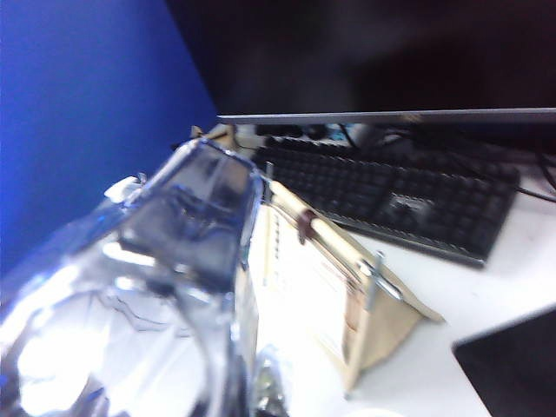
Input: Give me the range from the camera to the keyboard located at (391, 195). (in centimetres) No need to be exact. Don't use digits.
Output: Fifty-three centimetres
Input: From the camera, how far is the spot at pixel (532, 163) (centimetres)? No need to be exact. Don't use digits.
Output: Fifty-five centimetres
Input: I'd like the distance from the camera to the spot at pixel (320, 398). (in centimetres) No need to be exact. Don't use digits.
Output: Forty-one centimetres
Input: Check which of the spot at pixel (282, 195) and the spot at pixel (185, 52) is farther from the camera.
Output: The spot at pixel (185, 52)
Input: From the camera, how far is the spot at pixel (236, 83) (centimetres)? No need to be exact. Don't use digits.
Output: Fifty-seven centimetres
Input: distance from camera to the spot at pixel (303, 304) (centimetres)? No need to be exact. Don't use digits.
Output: Forty-four centimetres
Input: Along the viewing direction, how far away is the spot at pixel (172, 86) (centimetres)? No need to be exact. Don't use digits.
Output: Eighty-three centimetres
